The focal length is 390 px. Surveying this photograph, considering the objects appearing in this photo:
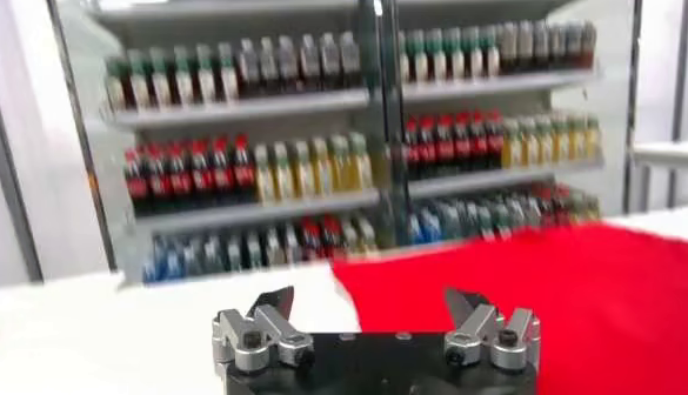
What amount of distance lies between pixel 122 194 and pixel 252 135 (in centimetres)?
49.3

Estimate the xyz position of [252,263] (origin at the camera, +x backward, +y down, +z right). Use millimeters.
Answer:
(-1144, 197, -271)

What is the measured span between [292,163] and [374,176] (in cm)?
30.3

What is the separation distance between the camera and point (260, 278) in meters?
0.486

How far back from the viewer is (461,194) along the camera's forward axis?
5.092ft

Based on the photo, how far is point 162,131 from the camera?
1.301 m

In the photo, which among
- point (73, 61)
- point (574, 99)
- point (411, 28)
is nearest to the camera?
point (73, 61)

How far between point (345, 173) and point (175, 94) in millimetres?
608

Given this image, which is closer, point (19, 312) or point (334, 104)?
point (19, 312)

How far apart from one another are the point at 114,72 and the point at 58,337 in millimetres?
1059

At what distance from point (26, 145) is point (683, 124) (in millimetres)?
3671

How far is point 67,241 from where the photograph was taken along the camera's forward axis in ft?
6.269

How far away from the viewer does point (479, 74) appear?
1.421m

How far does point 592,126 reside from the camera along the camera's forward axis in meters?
1.598

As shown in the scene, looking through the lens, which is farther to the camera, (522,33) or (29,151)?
(29,151)

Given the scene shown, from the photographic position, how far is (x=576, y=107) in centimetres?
173.4

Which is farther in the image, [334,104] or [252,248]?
[334,104]

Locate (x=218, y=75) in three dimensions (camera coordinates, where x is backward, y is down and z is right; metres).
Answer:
(-1.281, -0.400, -0.415)

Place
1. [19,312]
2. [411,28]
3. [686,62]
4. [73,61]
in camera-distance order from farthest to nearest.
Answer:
[686,62]
[411,28]
[73,61]
[19,312]

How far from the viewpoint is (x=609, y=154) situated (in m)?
1.634

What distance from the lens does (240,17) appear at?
1.268 meters

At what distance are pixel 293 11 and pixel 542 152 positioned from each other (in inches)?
41.62

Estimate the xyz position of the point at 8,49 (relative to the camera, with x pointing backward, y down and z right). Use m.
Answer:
(-1.668, -0.634, -1.445)
